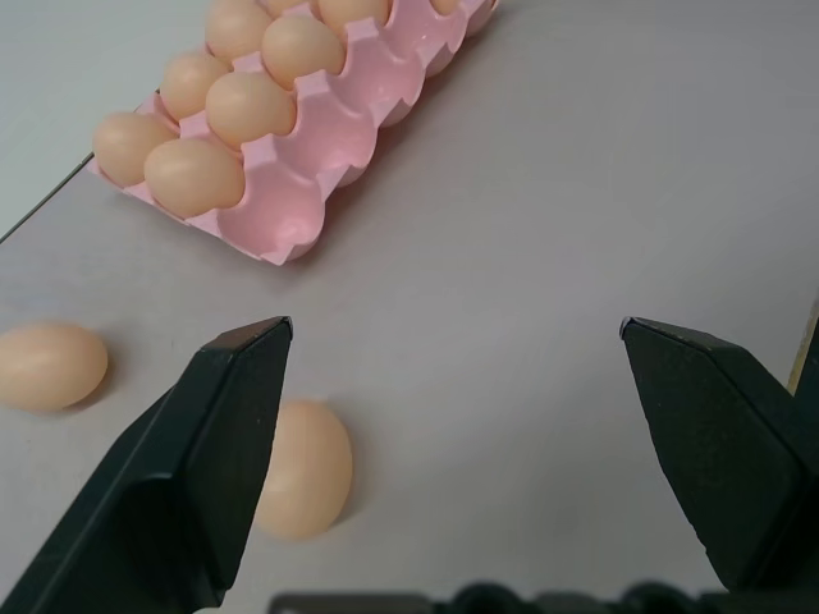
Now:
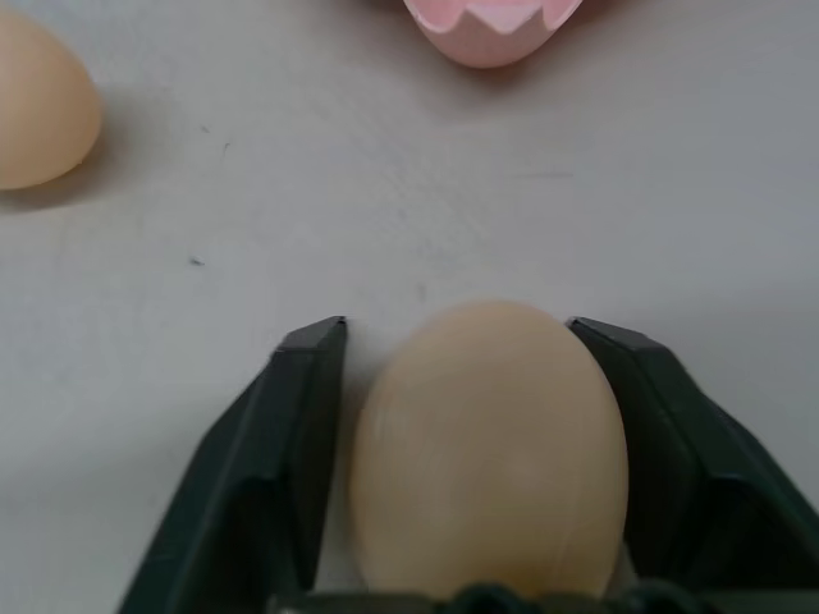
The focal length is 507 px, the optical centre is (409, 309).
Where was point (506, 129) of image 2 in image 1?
[309, 297]
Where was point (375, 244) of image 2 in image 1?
hidden
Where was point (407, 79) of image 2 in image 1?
[256, 281]
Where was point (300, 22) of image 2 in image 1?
[195, 261]
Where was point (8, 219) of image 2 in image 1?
[79, 420]
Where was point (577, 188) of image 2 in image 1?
[346, 320]
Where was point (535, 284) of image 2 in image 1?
[329, 379]
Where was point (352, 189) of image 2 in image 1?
hidden
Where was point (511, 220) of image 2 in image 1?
[316, 348]
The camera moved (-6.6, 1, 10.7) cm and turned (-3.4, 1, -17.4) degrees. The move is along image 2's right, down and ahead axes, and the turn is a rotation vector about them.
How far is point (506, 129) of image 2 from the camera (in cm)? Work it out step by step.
In image 1: (309, 297)
Lens distortion: small
Corrected for the turn = (309, 297) rotated by (3.4, -1, 17.4) degrees = (312, 236)
Shift in x = 312 - 506 = -194 px
Pixels from centre = 312 - 409 = -97 px
Depth = (focal length × move right - pixels from centre × move ahead) / shift = (507 × (-6.6) - (-97) × 10.7) / (-194) = (-3346.2 - (-1037.9)) / (-194) = -2308.3 / (-194) = 11.9 cm
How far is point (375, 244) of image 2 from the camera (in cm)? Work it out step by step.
In image 1: hidden, so can't triangulate
Depth ≈ 10.6 cm
